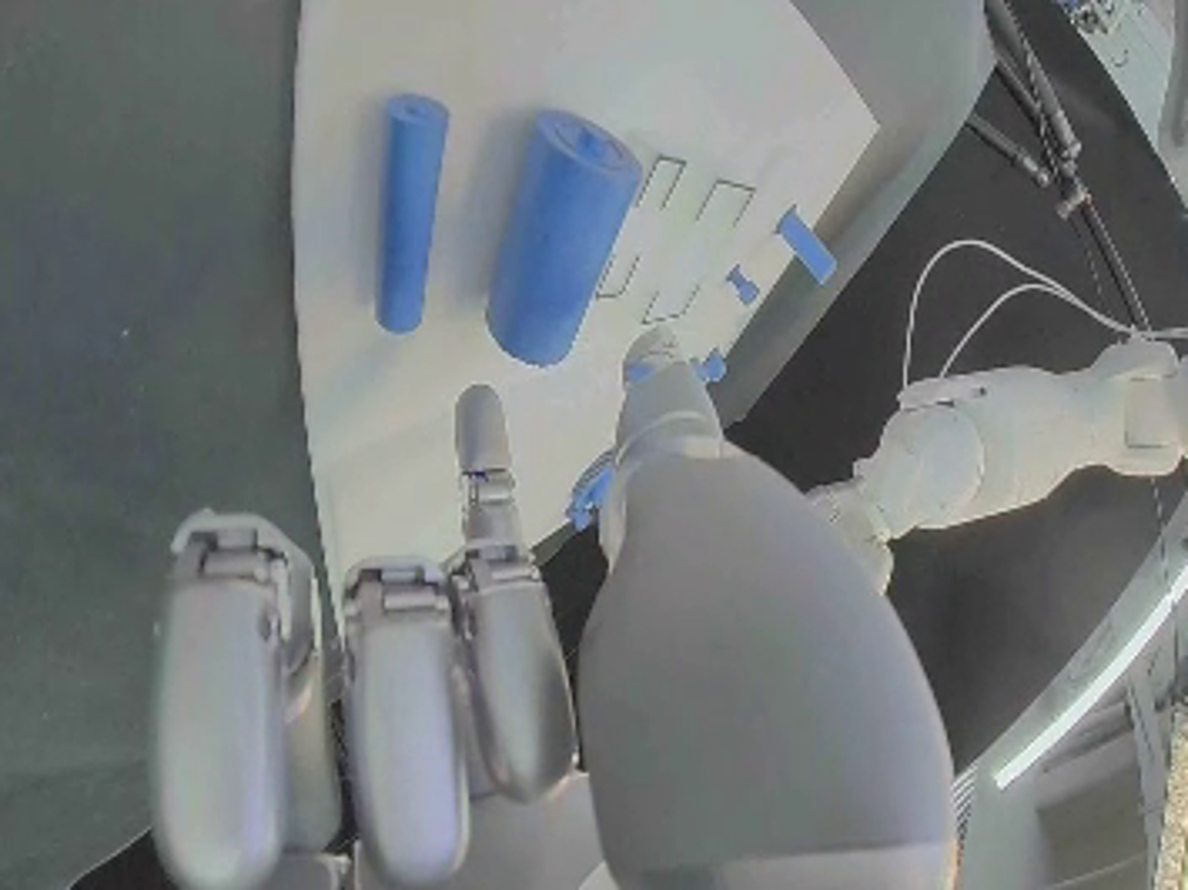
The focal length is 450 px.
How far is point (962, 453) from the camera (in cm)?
31.0
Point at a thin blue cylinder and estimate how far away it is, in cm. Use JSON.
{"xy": [413, 212], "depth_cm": 9.0}
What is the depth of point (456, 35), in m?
0.077
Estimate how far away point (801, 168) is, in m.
0.228
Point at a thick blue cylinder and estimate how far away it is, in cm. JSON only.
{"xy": [560, 235], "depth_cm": 11.2}
